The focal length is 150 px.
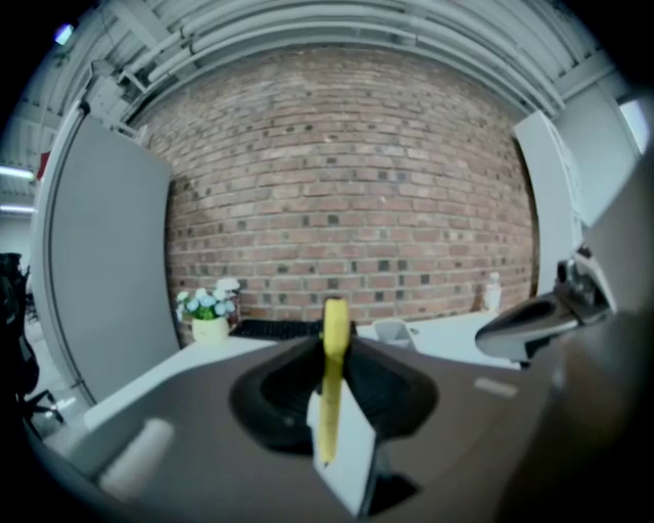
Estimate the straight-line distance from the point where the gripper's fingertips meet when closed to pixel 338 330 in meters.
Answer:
0.022

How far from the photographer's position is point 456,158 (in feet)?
1.672

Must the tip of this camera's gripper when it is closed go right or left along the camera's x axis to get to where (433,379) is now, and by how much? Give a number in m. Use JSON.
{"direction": "right", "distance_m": 0.027}

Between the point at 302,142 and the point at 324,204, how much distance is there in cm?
28.7

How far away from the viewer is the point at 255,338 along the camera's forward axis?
0.442 m

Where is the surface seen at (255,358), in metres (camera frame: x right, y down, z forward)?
(-0.034, 0.045, 0.062)

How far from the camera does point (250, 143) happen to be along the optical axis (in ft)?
1.720

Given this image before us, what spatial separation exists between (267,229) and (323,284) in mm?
293

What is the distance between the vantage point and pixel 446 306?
1.803 feet

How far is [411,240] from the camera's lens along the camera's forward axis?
538 millimetres

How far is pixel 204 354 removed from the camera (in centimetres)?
32.7

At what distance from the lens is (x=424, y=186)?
0.523 m

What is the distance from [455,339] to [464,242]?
41.0 centimetres

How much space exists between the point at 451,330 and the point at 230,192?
3.256 feet

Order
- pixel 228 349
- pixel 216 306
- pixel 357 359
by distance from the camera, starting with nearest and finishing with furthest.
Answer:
pixel 357 359 < pixel 228 349 < pixel 216 306

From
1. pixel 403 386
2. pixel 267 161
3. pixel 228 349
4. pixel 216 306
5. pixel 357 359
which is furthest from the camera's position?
pixel 267 161

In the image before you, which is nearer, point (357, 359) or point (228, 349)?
point (357, 359)

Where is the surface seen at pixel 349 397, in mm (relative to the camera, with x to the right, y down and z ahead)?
(42, 262, 239)

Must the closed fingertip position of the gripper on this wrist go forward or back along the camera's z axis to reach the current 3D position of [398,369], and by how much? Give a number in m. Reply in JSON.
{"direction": "back", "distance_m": 0.057}

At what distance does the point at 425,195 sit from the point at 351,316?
55.9 centimetres

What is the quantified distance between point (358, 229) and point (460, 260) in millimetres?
468

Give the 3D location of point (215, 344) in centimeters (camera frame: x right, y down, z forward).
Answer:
(-35.3, 25.9, 38.6)

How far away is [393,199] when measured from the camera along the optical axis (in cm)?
53.0

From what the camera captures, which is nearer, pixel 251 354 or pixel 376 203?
pixel 251 354

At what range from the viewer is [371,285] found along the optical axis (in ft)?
1.805

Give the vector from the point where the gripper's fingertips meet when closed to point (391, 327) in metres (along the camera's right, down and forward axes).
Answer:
(0.167, 0.125, 0.275)

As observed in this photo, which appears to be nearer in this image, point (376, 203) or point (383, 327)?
point (383, 327)
